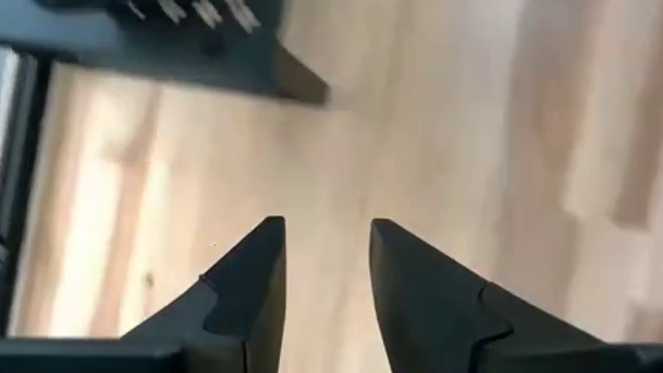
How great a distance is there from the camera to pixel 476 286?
77 mm

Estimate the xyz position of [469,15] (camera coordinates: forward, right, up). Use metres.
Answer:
(0.296, 0.083, 0.104)

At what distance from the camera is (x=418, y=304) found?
80 millimetres

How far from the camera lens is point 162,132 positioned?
0.334 meters

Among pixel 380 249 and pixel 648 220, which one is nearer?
pixel 380 249

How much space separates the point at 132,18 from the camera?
0.188 meters

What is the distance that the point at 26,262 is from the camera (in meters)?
0.354

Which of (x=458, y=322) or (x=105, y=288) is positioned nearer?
(x=458, y=322)

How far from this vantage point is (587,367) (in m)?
0.045

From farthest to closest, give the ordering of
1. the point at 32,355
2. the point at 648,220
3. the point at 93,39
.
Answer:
the point at 648,220, the point at 93,39, the point at 32,355

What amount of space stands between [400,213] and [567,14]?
0.152 meters

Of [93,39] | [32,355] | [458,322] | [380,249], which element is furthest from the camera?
[93,39]

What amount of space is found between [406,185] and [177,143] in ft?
0.524

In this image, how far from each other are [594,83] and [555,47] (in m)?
0.030

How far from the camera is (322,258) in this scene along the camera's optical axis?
1.042ft

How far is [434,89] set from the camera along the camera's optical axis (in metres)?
0.302

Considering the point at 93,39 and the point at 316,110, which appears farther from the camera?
the point at 316,110

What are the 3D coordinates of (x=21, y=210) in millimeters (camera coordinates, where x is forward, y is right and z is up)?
(350, -236, -19)

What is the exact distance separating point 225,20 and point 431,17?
0.162 metres

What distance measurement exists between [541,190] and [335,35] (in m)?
0.157

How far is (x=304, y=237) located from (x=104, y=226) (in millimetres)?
152

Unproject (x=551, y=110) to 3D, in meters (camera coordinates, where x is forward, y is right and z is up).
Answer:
(0.291, 0.127, 0.045)

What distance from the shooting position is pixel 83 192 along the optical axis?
13.69 inches
